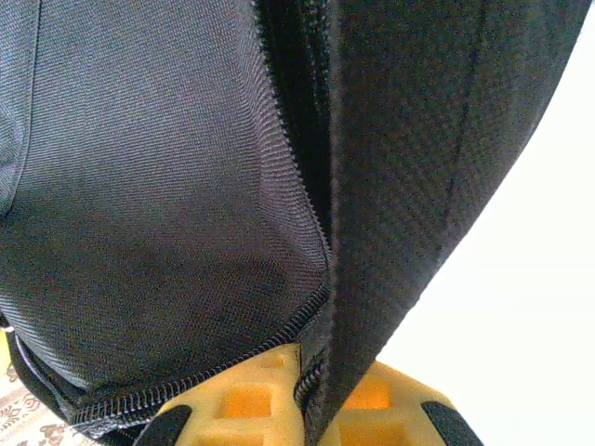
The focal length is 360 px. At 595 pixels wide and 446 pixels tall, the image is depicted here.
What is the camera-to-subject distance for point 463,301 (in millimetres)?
202

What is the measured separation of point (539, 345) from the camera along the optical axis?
0.610ft

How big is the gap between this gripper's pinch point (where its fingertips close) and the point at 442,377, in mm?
173

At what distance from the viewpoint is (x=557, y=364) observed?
0.604 feet

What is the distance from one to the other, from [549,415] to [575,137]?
151 mm

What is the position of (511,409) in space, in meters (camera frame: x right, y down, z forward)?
(0.123, 0.108, 0.208)

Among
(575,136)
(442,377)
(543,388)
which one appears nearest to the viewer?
(575,136)

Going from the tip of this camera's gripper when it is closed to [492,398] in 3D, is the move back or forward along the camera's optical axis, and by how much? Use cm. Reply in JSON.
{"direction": "forward", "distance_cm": 11.9}

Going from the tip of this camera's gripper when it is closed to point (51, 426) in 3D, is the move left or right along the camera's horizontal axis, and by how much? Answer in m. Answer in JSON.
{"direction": "left", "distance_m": 0.443}

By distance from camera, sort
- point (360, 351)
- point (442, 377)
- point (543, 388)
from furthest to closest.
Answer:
1. point (442, 377)
2. point (543, 388)
3. point (360, 351)

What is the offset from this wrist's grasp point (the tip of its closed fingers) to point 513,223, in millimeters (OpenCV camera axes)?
(101, -35, 79)

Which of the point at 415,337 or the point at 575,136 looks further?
the point at 415,337

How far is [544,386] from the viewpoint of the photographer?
0.19 meters

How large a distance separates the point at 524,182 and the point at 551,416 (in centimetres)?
13.3

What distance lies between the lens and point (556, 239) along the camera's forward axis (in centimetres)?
16.4

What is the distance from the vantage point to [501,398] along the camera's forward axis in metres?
0.21

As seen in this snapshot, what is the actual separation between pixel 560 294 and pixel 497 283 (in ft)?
0.09

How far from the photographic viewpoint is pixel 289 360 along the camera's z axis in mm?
80

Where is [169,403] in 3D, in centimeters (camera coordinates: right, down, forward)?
(-2.3, 3.2, 6.4)

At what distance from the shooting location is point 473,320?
20.2cm

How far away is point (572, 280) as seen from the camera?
0.17 m

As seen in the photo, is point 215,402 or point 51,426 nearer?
point 215,402

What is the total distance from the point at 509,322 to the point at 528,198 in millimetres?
70

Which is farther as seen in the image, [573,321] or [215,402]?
[573,321]

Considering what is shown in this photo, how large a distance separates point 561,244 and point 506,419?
11.7 cm

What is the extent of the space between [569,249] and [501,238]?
28 millimetres

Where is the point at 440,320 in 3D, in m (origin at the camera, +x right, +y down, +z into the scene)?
(0.083, 0.058, 0.214)
